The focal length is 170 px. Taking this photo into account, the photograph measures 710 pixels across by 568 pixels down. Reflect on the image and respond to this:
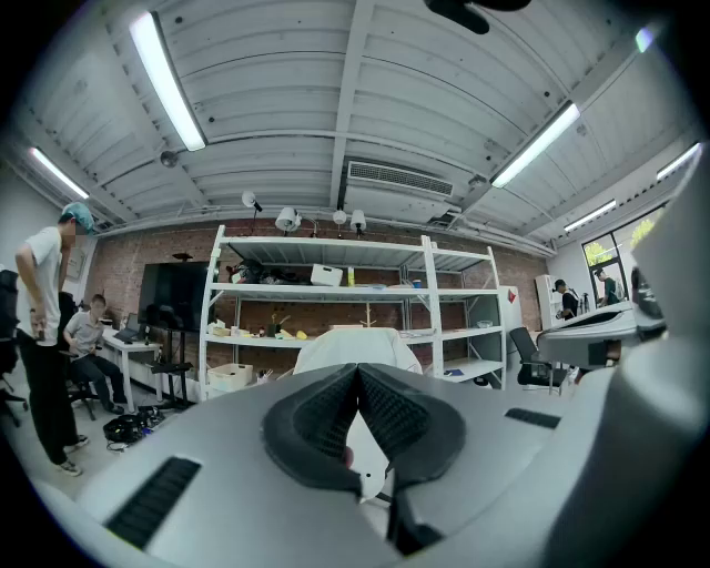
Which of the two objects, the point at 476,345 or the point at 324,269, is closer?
the point at 324,269

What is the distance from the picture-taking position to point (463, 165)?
1357mm

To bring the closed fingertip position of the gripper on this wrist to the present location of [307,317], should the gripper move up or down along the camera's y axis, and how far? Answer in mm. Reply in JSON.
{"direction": "down", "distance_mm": 329}

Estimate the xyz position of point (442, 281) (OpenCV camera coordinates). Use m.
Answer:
(1.225, -0.036, 2.206)

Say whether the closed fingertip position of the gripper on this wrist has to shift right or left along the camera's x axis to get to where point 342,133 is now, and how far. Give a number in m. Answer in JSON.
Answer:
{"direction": "left", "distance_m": 0.116}

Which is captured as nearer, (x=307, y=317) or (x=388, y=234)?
(x=307, y=317)

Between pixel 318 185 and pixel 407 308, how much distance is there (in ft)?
6.33

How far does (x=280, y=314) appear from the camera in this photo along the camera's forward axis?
1770 mm

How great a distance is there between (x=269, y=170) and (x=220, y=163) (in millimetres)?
611

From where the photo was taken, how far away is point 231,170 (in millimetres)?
1509

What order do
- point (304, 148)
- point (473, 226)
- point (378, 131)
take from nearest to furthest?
1. point (378, 131)
2. point (304, 148)
3. point (473, 226)

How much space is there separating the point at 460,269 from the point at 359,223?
62.73 inches

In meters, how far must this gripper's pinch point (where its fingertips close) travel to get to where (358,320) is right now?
1.84

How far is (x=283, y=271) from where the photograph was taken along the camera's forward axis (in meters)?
1.28

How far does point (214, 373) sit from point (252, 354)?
69.8cm

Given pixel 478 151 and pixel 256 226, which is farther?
pixel 256 226

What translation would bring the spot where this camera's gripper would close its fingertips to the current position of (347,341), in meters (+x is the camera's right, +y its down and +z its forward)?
(-0.035, 0.152, 0.468)

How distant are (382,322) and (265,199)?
233.2cm

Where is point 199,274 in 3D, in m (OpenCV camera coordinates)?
(-1.544, -0.092, 1.300)

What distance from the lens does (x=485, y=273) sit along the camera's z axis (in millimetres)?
2424

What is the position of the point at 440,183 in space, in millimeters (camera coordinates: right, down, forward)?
(972, -1140, 1612)

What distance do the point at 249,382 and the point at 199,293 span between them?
95.8 centimetres

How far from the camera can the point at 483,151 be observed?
1.28 m

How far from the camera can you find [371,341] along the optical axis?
23.34 inches

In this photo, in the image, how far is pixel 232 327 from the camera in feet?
3.74

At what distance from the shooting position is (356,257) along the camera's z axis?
1.79 m

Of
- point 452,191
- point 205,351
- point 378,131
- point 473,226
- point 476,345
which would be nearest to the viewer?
point 205,351
